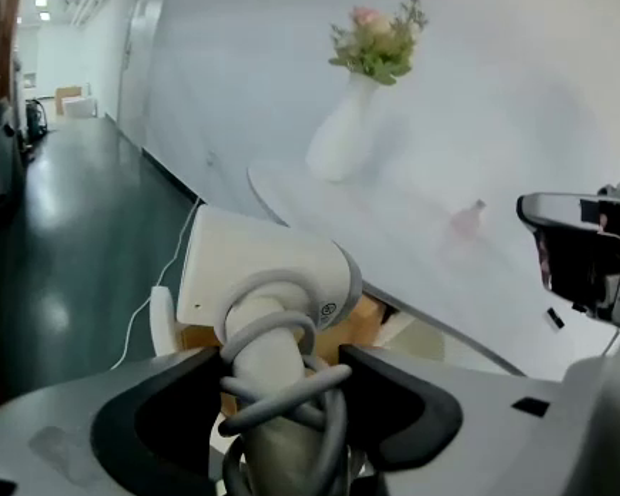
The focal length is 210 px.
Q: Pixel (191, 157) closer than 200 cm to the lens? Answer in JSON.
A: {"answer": true}
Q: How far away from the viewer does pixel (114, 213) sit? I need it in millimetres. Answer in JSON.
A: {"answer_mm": 982}
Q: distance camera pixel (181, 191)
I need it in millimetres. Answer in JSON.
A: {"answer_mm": 1401}
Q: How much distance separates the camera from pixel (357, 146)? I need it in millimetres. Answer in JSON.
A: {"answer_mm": 383}
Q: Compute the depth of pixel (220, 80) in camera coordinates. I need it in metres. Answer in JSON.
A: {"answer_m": 0.922}
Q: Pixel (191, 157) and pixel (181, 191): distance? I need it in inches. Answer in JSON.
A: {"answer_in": 11.8}
